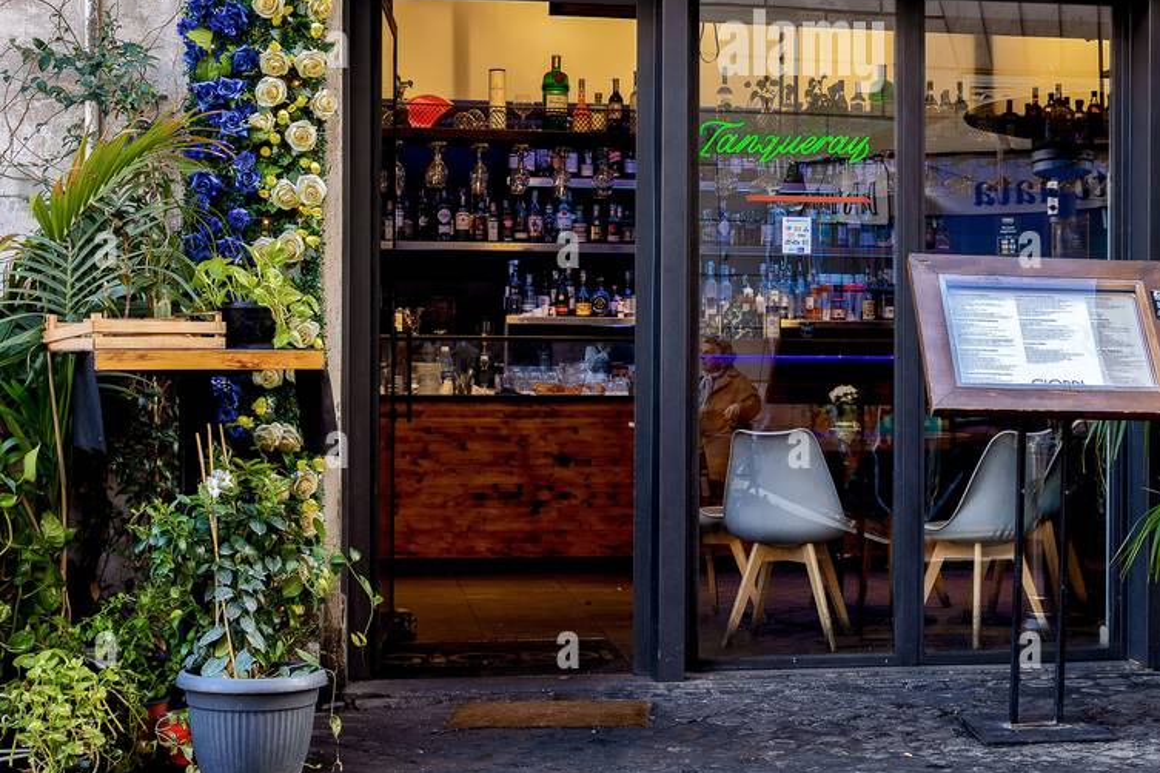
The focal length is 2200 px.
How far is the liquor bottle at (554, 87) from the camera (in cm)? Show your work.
Endpoints: (556, 54), (556, 129)
Real size ≈ 33.9 cm
Size in pixels = 129 - 54 = 75 px
Depth = focal length · real size / size in pixels = 2200 · 33.9 / 75 = 994.4 cm
